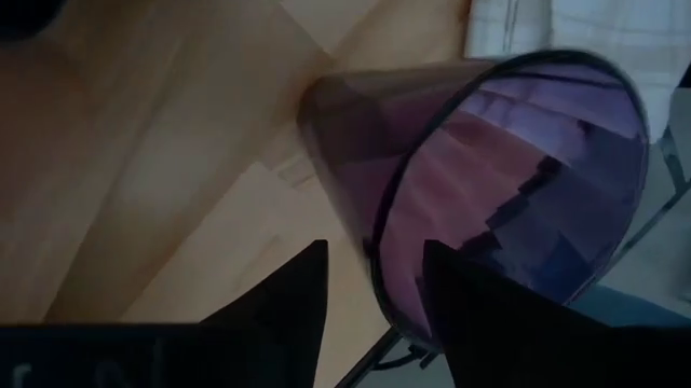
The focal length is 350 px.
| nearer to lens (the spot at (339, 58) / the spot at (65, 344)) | The spot at (65, 344). |
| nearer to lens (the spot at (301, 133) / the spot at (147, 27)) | The spot at (147, 27). |
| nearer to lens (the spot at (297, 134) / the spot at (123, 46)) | The spot at (123, 46). |
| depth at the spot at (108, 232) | 0.209m. |
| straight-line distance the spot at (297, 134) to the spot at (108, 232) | 0.129m. |
